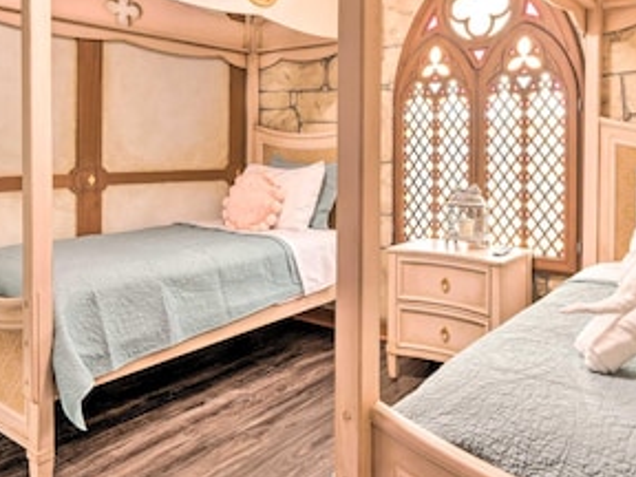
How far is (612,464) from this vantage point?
3.32 feet

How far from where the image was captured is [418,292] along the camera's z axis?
2.86 metres

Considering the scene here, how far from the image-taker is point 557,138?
2788mm

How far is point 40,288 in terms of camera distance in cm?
209

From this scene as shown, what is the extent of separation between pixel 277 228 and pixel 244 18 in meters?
1.58

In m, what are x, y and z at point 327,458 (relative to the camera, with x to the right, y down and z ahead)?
(0.05, 0.81, 2.34)

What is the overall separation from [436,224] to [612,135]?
3.51ft

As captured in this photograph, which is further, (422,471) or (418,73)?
(418,73)

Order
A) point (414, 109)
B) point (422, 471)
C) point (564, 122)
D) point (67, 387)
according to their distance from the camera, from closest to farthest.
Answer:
point (422, 471)
point (67, 387)
point (564, 122)
point (414, 109)

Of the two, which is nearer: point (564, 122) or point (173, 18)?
point (564, 122)

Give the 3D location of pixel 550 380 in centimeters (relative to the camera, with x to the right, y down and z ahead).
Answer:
(52, 30, 131)

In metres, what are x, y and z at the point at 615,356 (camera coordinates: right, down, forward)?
(0.67, 0.25, 1.32)

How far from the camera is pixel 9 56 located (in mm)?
2994

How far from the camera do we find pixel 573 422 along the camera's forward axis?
1126 mm

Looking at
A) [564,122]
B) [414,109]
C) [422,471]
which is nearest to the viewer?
[422,471]

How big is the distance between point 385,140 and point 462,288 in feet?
3.57

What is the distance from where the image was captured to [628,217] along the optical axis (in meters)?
2.52

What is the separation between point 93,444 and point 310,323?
1.68 metres

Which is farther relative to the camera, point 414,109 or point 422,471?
point 414,109

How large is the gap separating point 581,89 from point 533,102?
9.8 inches

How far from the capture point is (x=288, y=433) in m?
2.54

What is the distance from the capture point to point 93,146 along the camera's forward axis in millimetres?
3422

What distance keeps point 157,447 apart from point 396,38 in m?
2.43
